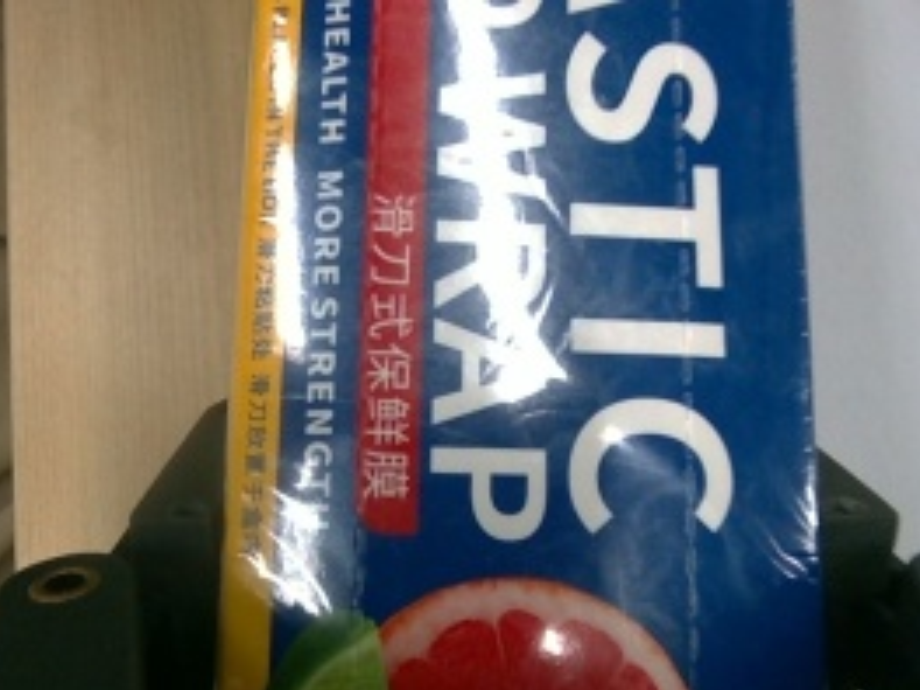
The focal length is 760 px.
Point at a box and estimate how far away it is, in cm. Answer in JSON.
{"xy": [522, 621], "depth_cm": 6.7}
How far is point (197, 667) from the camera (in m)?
0.07
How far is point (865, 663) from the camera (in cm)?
7.5
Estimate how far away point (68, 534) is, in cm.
18.5
